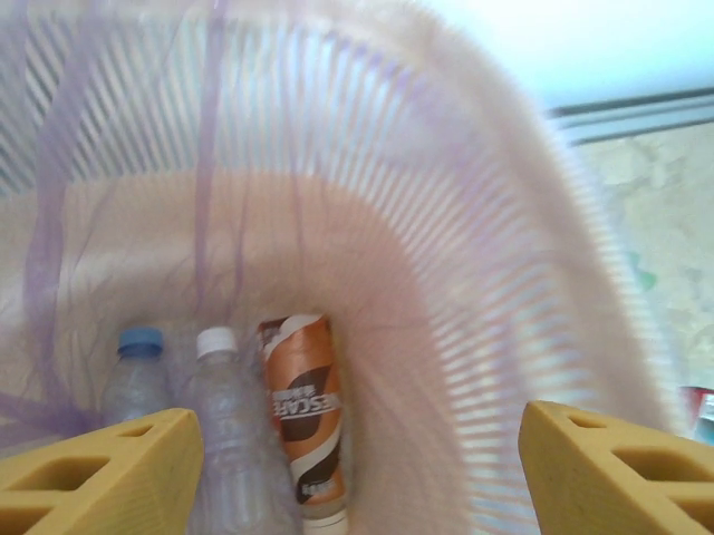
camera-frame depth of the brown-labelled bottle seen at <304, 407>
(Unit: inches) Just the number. 12.4
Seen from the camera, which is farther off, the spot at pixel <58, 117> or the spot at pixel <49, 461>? spot at pixel <58, 117>
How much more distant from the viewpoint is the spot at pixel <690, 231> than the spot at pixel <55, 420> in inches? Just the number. 9.4
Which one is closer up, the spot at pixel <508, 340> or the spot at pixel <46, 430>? spot at pixel <508, 340>
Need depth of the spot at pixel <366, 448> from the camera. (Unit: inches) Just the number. 12.1
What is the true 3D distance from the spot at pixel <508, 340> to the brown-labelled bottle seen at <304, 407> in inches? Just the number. 8.1
